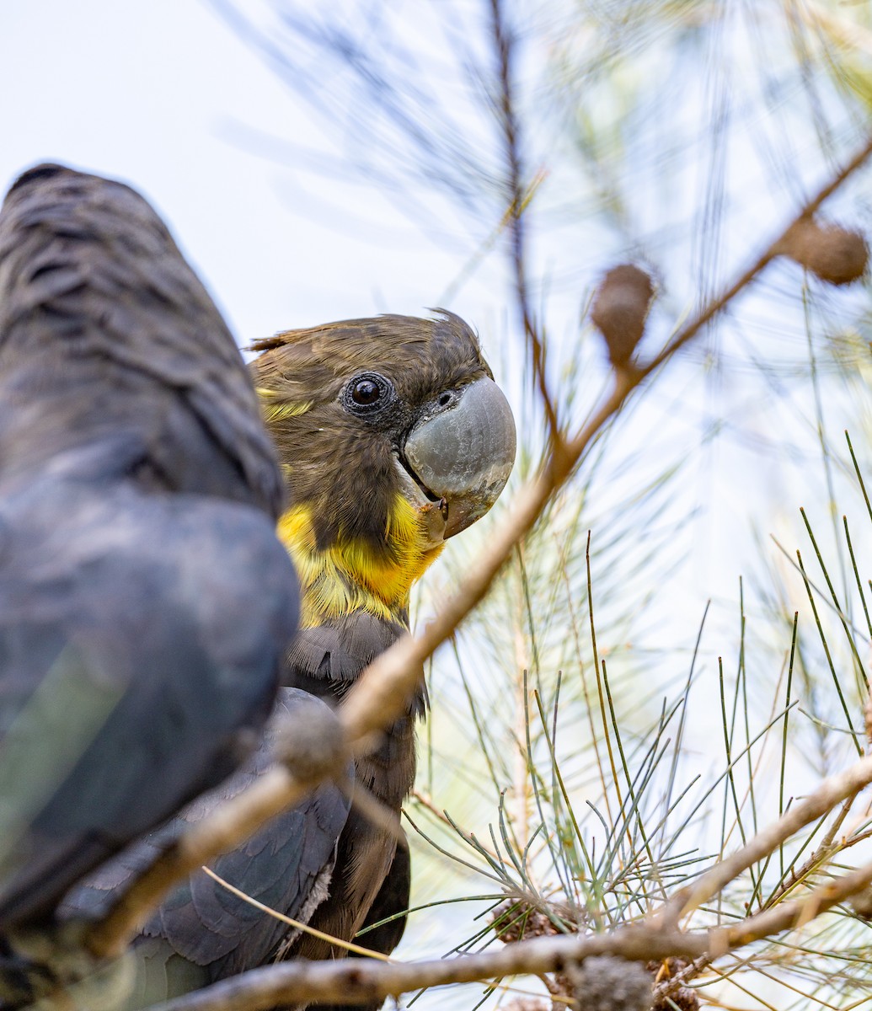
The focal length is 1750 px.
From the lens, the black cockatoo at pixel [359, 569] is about 56 centimeters away.
